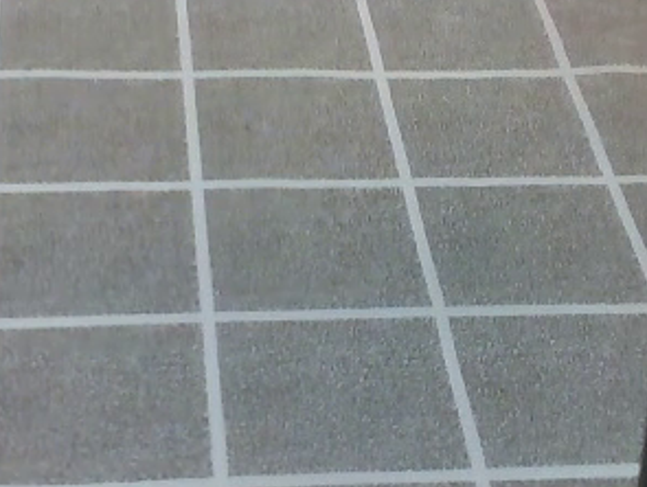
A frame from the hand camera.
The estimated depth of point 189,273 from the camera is 28.3 cm.
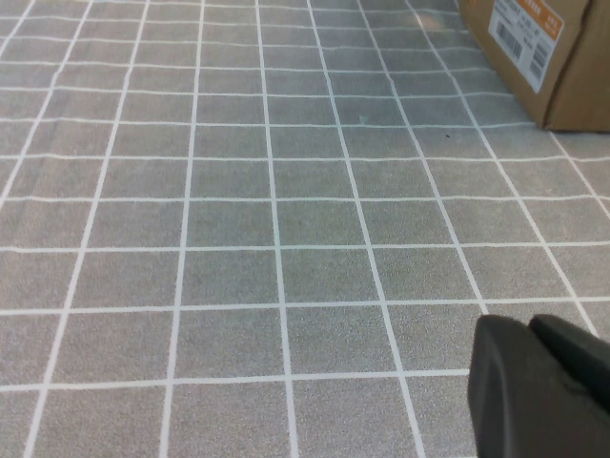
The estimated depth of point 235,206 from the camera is 32.6 cm.
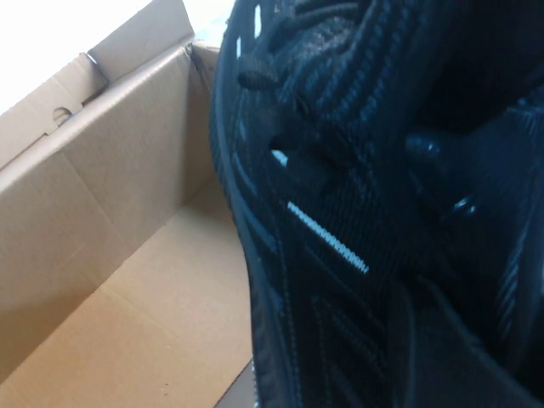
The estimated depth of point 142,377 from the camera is 36.3 cm.
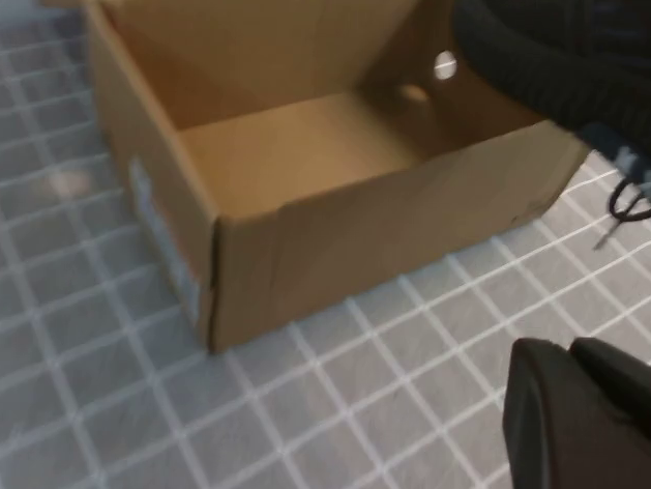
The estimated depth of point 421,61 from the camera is 62.1 cm.
